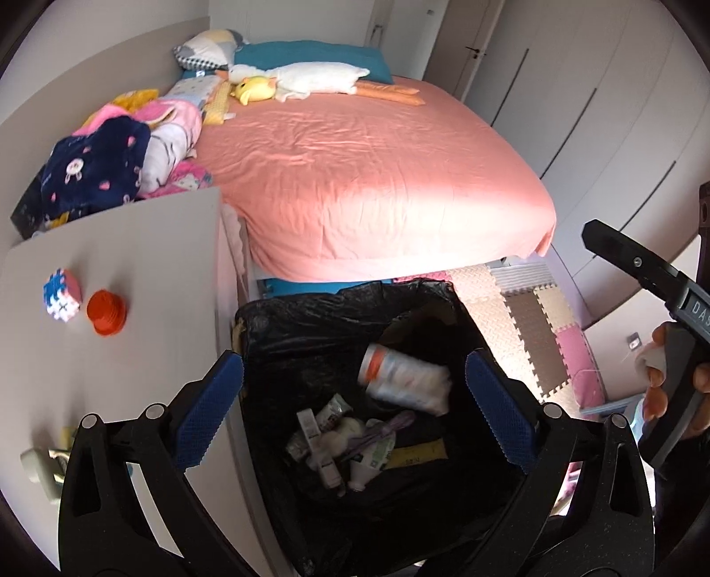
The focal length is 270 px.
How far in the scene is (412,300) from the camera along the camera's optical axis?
0.398m

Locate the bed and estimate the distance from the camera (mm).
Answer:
(377,177), 850 mm

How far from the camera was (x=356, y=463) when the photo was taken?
39.1 centimetres

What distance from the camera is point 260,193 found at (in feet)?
2.329

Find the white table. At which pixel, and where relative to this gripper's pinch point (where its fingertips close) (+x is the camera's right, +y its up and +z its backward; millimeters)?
[168, 248], offset (-205, 73, -117)

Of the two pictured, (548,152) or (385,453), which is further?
(548,152)

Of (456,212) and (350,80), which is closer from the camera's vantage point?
(456,212)

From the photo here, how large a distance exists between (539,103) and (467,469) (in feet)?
7.827

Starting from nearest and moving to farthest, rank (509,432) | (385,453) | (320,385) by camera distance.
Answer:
1. (509,432)
2. (385,453)
3. (320,385)

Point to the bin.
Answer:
(266, 319)

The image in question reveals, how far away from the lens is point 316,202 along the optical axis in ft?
2.517

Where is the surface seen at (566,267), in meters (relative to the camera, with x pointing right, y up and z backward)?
(1.592, 0.117, -1.613)

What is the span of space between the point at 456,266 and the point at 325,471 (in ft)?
3.510

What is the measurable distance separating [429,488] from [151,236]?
1.910 ft

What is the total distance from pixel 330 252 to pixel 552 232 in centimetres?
118.0

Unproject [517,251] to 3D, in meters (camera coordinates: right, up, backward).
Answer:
(0.865, 0.168, -1.269)

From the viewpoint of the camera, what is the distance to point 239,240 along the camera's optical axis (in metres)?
0.632

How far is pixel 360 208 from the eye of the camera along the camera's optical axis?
82.1 centimetres

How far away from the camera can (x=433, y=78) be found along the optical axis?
2.371m

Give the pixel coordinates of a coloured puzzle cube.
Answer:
(62,295)

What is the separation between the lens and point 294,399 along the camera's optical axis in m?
0.425

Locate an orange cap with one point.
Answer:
(106, 311)
